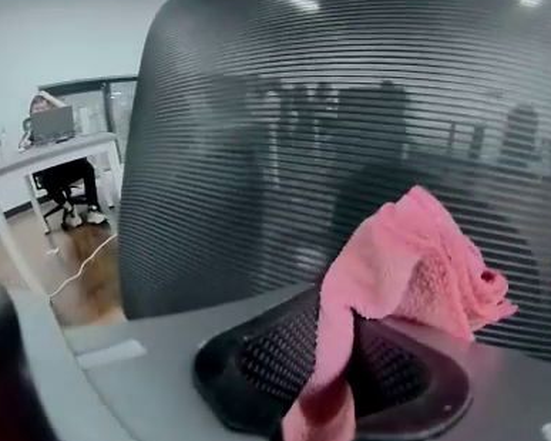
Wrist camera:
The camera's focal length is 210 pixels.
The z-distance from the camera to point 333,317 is 99 millimetres.
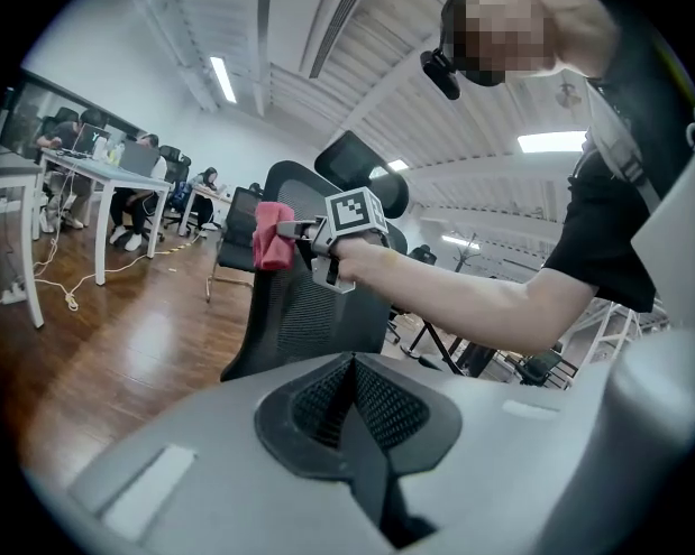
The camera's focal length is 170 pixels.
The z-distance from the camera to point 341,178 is 441 millimetres.
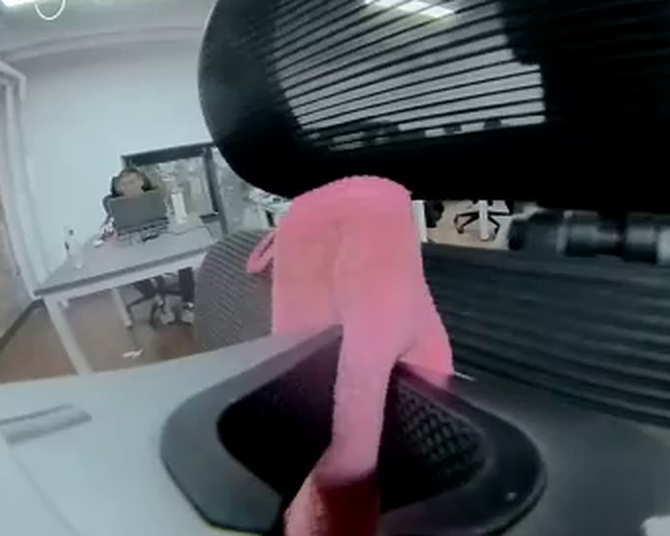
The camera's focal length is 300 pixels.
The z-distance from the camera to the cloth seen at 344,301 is 106 millimetres.
